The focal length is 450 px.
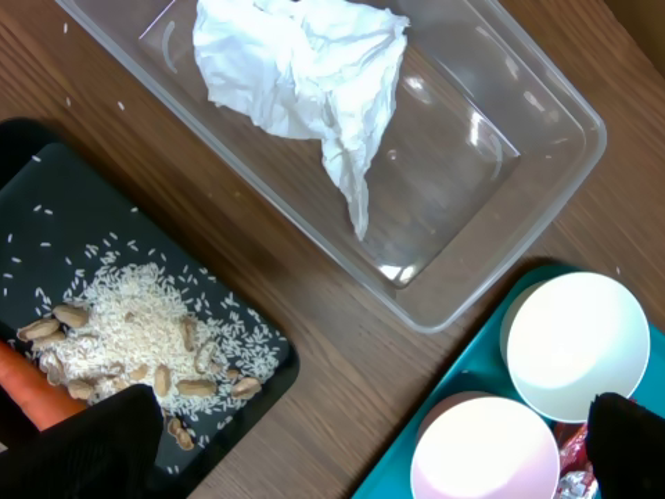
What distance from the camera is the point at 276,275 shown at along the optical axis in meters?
0.375

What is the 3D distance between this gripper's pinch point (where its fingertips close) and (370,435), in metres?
0.318

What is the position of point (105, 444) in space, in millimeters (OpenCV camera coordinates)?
(-39, 34, 81)

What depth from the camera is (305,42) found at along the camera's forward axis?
0.341m

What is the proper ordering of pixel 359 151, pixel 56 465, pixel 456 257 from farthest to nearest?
pixel 456 257, pixel 359 151, pixel 56 465

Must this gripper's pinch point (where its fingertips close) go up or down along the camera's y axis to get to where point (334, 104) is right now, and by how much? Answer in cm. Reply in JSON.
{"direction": "up", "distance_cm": 14.3}

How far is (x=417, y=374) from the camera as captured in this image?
38.3cm

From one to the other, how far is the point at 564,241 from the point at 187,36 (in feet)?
1.161

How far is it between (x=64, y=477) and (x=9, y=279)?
1.177ft

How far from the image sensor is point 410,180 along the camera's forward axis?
37.1 cm

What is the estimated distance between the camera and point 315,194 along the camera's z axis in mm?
371

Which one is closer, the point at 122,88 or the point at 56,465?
the point at 56,465

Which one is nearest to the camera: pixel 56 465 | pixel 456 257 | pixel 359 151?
pixel 56 465

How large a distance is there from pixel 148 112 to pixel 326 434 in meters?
0.297

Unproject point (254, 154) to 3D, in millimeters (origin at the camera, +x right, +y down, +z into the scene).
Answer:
(-61, -76, 368)

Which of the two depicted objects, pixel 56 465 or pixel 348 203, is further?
pixel 348 203

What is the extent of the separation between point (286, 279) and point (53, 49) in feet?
0.807

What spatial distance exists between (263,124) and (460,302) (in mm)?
198

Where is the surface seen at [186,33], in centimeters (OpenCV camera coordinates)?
(-11.2, -16.7, 36.0)

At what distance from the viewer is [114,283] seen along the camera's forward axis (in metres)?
0.366

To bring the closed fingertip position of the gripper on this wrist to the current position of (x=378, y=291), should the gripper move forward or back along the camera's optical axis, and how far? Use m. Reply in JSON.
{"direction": "forward", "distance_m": 0.189}

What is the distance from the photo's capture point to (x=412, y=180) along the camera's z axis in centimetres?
37.1

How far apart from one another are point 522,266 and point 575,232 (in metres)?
0.057

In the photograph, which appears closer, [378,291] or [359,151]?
[378,291]

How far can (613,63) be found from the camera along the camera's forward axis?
0.370 metres

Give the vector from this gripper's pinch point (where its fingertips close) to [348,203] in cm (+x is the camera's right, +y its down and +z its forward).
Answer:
(0.5, -7.2, 27.7)

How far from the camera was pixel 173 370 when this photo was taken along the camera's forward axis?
1.203 feet
